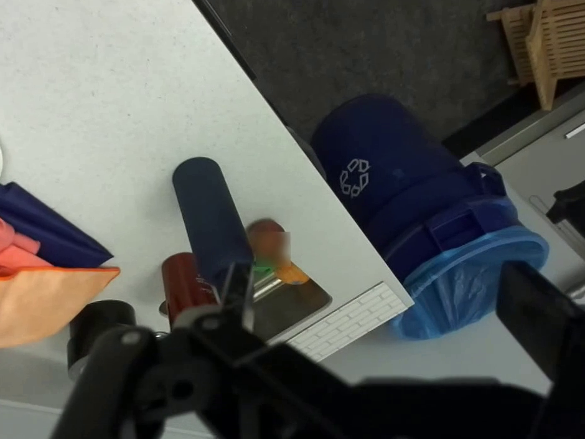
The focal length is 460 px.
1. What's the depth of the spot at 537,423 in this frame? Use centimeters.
approx. 7.5 centimeters
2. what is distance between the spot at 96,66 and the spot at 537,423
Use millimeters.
approx. 551 millimeters
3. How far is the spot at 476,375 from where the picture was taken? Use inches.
approx. 66.5 inches
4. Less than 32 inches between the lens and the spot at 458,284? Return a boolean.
false
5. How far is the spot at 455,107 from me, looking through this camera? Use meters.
approx. 2.143 meters
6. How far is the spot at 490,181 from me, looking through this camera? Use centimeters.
approx. 160.5 centimeters
